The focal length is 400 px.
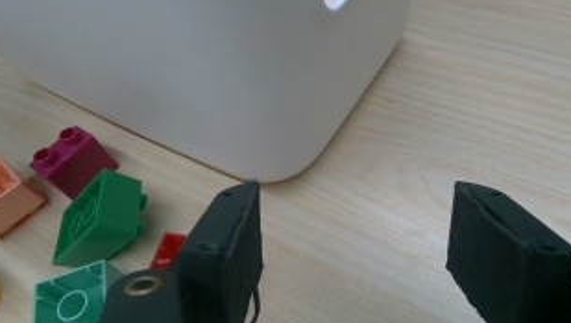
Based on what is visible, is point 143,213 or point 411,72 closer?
point 143,213

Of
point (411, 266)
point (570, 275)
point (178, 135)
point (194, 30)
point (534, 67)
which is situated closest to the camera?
point (570, 275)

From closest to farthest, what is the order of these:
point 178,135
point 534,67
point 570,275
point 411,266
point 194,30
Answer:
1. point 570,275
2. point 194,30
3. point 411,266
4. point 178,135
5. point 534,67

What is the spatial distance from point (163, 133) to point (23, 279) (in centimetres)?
10.2

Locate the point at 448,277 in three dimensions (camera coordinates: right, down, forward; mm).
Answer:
(74, 53, 175)

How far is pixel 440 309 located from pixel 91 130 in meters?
0.23

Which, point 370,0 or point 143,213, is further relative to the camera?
point 143,213

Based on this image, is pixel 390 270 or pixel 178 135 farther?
pixel 178 135

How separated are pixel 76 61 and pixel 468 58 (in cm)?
22.9

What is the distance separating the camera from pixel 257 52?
14.5cm

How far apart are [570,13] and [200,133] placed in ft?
0.87

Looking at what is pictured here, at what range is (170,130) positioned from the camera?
214mm

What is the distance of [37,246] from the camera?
223mm

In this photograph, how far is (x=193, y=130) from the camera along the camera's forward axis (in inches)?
7.81

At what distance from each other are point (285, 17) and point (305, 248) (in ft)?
0.35

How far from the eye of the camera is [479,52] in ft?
0.85

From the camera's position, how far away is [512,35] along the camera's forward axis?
26.3 centimetres

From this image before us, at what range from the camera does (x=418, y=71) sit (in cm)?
25.6

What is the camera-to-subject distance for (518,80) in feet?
0.78

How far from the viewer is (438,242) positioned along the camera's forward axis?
18.6 centimetres

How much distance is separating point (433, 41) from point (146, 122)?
19.1 centimetres

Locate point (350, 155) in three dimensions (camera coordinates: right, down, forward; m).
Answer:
(0.037, -0.003, 0.225)

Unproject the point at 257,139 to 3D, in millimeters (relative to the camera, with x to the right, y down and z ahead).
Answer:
(-12, -10, 182)
